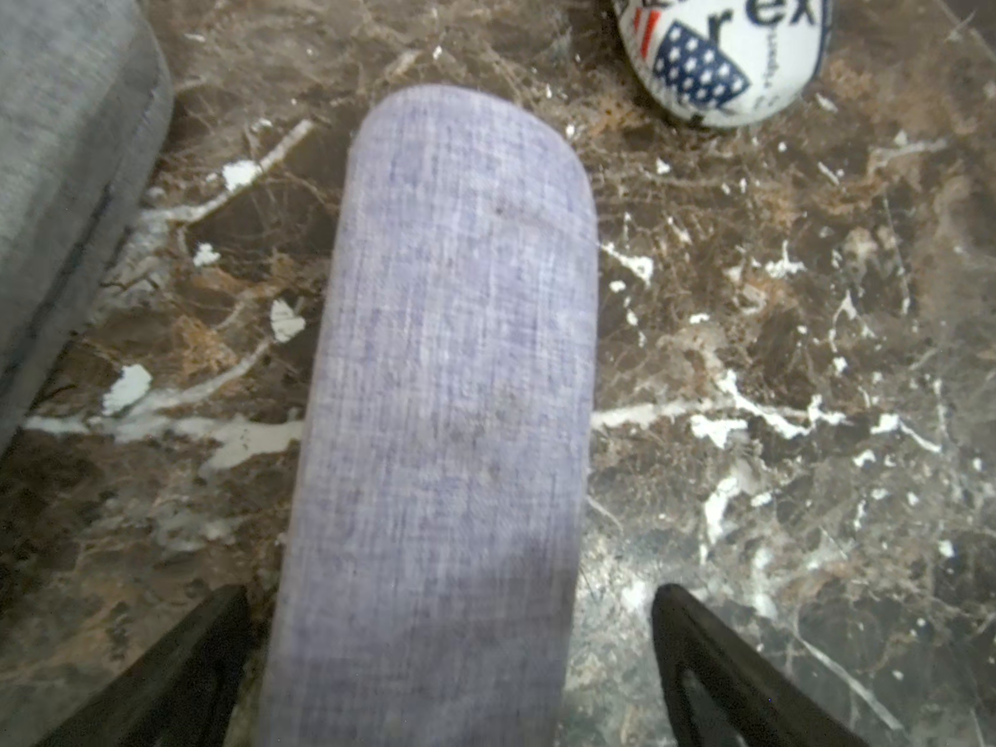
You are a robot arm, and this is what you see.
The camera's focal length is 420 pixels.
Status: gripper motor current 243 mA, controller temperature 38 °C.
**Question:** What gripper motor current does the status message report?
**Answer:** 243 mA.

**Question:** Break down the path from the hand to the lilac fabric eyeglass case at column 454, row 322 into its three gripper-frame parts. Measure in cm.
**Answer:** 0.2 right, 5.9 up, 1.5 forward

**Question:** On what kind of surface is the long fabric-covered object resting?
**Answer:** The long fabric-covered object is resting on a marble-patterned surface.

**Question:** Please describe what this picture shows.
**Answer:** The picture shows a long, rounded, fabric-covered object between two dark gripper fingers, with a grey fabric item at the left and a white printed object with a star pattern near the top right.

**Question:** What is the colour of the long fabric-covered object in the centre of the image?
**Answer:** Pale lilac.

